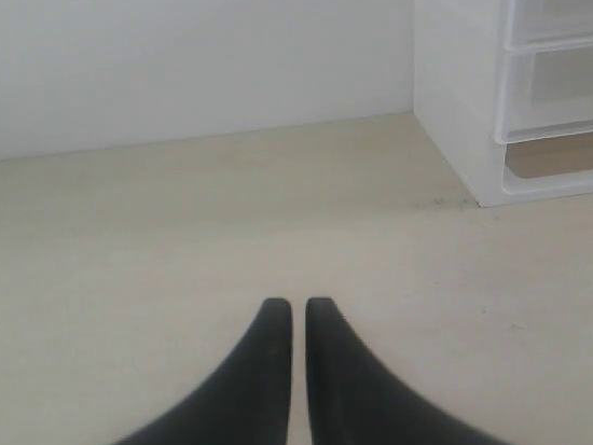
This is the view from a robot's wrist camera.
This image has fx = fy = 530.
Looking at this photo, what's the depth of the drawer located at (578, 85), in inches? Just the number.
16.7
Give me the range from the camera to point (76, 414). Use inches. Just the number.
12.9
Which one is more distant from the lens: point (222, 218) or point (39, 359)?
point (222, 218)
